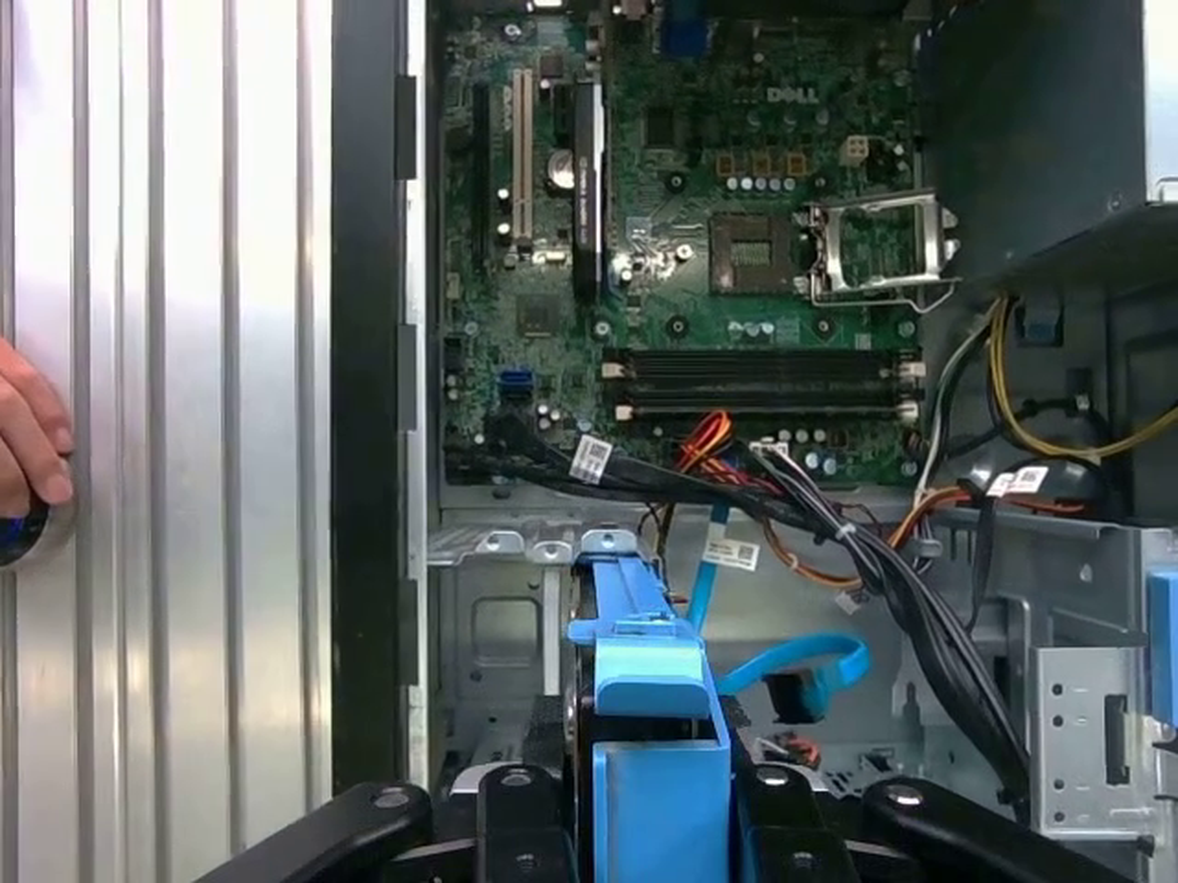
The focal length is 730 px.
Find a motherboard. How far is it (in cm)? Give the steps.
Location: (635, 173)
Opposite edges: (679, 439), (683, 41)
Size in pixels = √((683 - 679)² + (439 - 41)²) = 398 px
True size ≈ 20.5 cm
Depth = focal length · true size / size in pixels = 730 · 20.5 / 398 = 37.6 cm
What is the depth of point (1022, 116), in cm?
30.2
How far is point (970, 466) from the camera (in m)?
0.38
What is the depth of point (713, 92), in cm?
37.7
